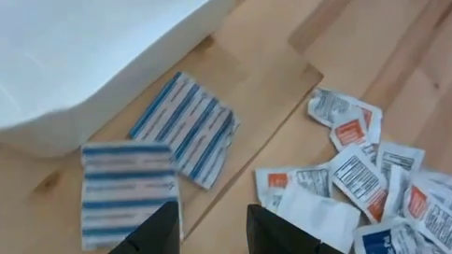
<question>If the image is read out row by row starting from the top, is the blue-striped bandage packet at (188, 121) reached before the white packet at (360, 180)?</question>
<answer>yes</answer>
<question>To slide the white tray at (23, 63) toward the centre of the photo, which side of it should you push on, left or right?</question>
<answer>left</answer>
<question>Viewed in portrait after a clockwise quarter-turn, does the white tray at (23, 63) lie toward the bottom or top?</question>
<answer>top</answer>
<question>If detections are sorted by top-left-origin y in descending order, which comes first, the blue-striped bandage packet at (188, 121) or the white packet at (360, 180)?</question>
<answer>the white packet</answer>
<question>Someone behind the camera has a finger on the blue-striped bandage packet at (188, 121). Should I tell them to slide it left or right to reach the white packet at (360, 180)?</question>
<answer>right</answer>
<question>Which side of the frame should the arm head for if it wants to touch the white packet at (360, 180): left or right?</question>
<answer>right</answer>
